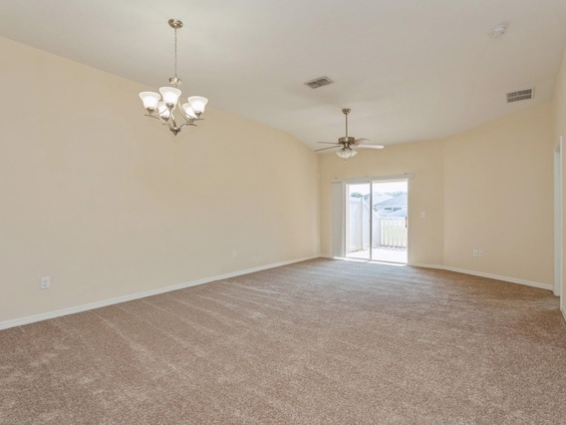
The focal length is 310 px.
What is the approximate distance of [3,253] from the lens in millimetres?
3325

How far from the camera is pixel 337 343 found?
2.87 m

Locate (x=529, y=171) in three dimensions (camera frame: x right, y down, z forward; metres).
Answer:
(3.96, -0.66, 5.02)

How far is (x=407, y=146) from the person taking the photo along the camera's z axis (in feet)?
22.9

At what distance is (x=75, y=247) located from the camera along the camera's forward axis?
3830 millimetres

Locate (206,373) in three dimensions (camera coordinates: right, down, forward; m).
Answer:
(-0.57, 1.21, 2.35)

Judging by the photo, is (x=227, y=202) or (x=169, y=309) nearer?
(x=169, y=309)

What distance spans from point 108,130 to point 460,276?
6.17 metres

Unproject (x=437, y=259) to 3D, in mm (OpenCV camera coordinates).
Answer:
(3255, 995, 6580)

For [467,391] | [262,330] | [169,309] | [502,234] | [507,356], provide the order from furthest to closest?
1. [502,234]
2. [169,309]
3. [262,330]
4. [507,356]
5. [467,391]

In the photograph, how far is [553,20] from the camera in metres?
2.89

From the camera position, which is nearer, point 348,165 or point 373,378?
point 373,378

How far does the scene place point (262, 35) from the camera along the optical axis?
3200mm

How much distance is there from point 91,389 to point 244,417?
112cm

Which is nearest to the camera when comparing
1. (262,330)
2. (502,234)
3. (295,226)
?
(262,330)

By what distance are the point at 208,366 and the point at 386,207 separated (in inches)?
262

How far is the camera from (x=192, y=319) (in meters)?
3.53

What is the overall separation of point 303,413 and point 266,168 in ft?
17.1

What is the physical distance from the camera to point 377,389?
2.12 meters

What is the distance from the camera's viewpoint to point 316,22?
298 centimetres

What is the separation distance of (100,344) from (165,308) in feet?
3.51

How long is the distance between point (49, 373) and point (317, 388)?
2.00 m
